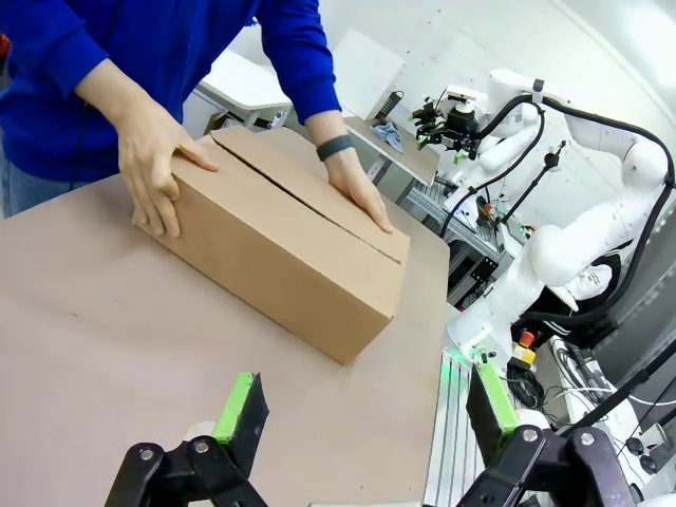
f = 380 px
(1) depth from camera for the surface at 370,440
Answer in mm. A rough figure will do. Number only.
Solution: 417
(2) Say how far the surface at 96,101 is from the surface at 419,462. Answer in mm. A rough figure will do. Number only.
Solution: 590
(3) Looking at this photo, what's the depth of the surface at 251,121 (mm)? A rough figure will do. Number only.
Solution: 1297
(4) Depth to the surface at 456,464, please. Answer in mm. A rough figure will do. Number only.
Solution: 461
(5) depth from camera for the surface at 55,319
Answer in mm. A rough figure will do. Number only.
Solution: 302
